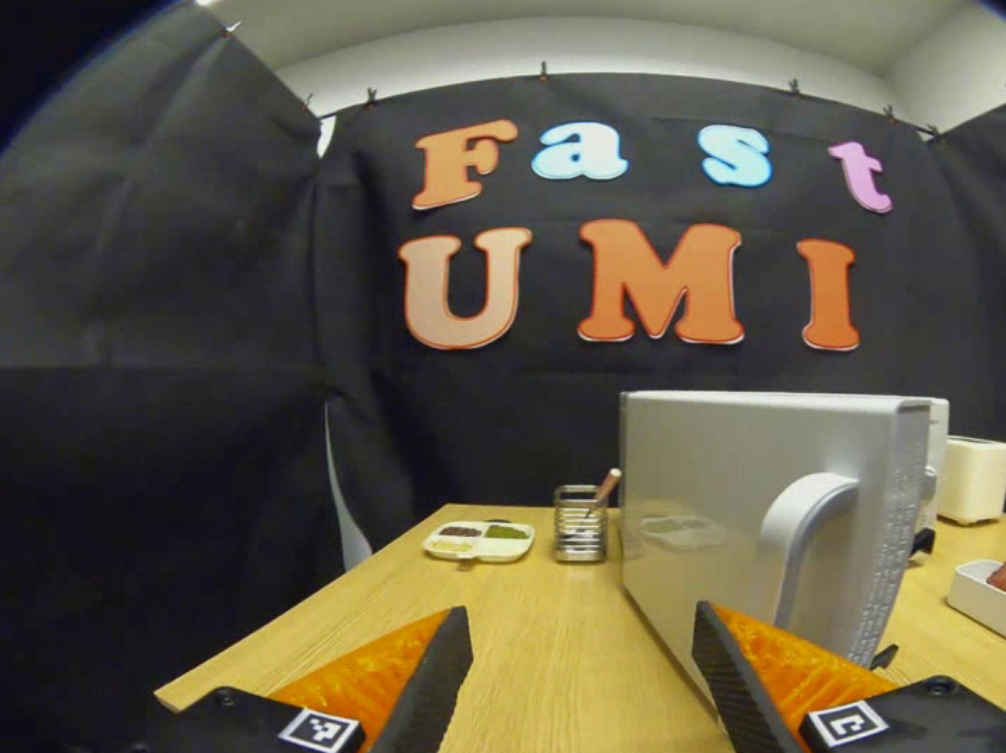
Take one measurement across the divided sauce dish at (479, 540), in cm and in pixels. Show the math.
Actual size ~ 16.5 cm
Opposite edges: (424, 541), (533, 541)
Size in the image = 533 - 424 = 109 px
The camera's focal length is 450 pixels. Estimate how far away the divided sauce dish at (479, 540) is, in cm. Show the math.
Distance from the camera = focal length * actual size / size in the image = 450 * 16.5 / 109 = 68.1 cm
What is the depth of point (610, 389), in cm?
95.9
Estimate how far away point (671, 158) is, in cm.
89.5
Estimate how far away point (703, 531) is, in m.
0.295
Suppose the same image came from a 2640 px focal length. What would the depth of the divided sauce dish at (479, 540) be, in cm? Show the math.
Distance from the camera = focal length * actual size / size in the image = 2640 * 16.5 / 109 = 399.6 cm
